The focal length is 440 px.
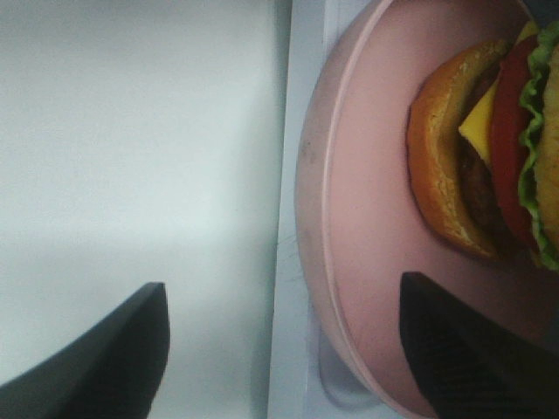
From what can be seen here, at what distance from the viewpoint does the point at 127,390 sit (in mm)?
90

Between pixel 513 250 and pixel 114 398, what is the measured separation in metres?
0.211

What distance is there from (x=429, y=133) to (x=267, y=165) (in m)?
0.089

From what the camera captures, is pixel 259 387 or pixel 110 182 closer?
pixel 110 182

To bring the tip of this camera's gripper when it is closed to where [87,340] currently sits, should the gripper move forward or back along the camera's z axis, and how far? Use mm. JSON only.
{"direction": "back", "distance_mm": 35}

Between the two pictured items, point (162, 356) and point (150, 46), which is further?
point (150, 46)

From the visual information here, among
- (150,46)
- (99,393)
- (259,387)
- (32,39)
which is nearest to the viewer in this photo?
(99,393)

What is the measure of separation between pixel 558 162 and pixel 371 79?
3.25 inches

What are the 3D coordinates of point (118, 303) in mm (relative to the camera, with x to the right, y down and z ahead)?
(-75, 51, 204)

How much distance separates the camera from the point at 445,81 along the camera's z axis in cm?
21.1

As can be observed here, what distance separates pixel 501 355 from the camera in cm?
7.8

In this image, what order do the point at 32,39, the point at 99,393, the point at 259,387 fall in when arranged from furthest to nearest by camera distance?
1. the point at 259,387
2. the point at 32,39
3. the point at 99,393

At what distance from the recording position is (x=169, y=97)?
21.6 cm

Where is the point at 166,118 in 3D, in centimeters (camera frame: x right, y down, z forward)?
(-5.6, -3.7, 21.5)

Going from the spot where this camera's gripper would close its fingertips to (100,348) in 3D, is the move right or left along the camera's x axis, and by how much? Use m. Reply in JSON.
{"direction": "left", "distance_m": 0.034}

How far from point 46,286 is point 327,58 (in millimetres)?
158

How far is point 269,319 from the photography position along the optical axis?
0.252 m

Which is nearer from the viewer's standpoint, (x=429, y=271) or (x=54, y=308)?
(x=54, y=308)

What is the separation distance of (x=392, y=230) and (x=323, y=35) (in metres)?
0.099

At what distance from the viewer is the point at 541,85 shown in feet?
0.588

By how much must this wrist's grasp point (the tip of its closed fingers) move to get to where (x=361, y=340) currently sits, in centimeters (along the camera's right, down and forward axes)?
(3.5, 3.3, 7.3)

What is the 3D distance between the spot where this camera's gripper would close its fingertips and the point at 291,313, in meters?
0.091

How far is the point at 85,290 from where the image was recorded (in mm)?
196

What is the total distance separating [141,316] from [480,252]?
0.179 metres

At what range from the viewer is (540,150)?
0.167 m

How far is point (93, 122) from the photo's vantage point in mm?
197

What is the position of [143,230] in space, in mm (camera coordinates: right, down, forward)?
(-65, 18, 210)
